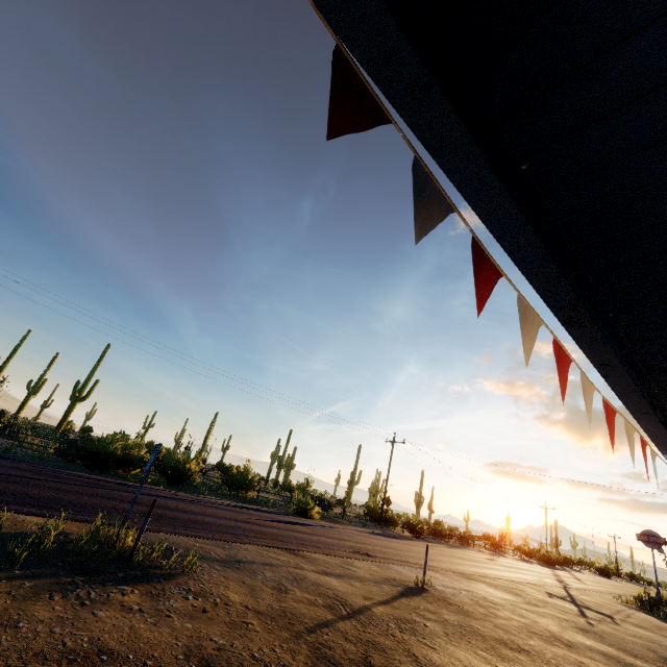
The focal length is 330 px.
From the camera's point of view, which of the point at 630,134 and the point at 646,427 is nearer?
the point at 630,134

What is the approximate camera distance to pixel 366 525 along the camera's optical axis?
26844 mm

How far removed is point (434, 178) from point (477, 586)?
16213 millimetres

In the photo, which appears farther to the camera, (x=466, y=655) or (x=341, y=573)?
(x=341, y=573)

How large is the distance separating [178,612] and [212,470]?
155 feet

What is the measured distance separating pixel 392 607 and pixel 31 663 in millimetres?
6662

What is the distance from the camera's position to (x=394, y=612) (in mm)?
6863

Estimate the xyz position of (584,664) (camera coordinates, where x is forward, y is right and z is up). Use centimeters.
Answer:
(712, 535, -707)

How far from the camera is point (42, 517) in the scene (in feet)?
20.7

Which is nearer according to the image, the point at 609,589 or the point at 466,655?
the point at 466,655

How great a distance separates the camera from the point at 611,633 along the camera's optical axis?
11.1m

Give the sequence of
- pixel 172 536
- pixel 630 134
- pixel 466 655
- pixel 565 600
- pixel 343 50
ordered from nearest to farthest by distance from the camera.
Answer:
pixel 343 50
pixel 630 134
pixel 466 655
pixel 172 536
pixel 565 600

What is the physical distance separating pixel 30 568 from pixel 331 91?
650 cm

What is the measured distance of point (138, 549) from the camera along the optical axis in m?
5.79

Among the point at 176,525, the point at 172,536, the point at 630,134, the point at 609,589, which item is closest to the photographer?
the point at 630,134

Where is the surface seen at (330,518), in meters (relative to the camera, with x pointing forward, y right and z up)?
(24.34, -0.19, -13.50)

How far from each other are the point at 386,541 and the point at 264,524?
9.69 meters

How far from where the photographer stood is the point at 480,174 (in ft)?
6.74

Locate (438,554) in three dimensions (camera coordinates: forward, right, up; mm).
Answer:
(19297, 6060, -12814)

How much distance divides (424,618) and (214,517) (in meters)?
7.41

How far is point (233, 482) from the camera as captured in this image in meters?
21.5

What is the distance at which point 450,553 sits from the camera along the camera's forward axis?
73.6ft

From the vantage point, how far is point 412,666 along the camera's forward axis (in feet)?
15.5
